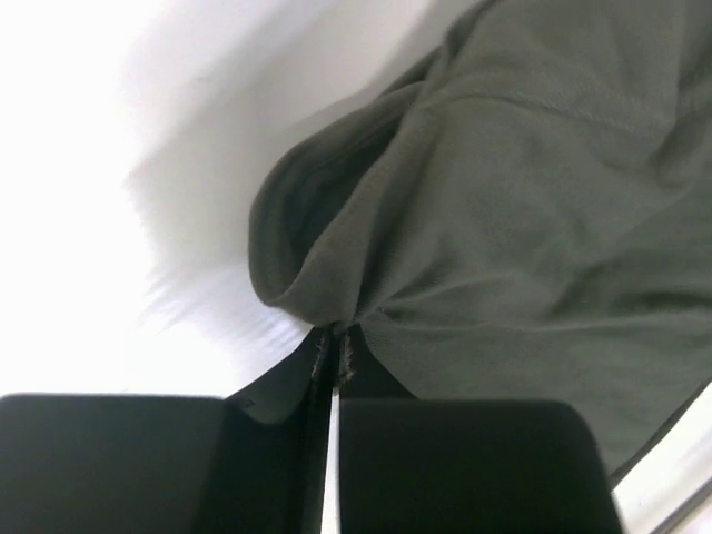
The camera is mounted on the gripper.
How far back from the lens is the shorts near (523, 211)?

roughly 0.17 metres

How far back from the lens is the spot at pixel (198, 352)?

roughly 0.18 metres

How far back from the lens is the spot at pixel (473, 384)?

roughly 0.20 metres

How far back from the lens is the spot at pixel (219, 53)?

roughly 0.14 metres

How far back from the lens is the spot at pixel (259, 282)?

roughly 0.15 metres

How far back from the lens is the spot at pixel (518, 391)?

roughly 0.21 metres

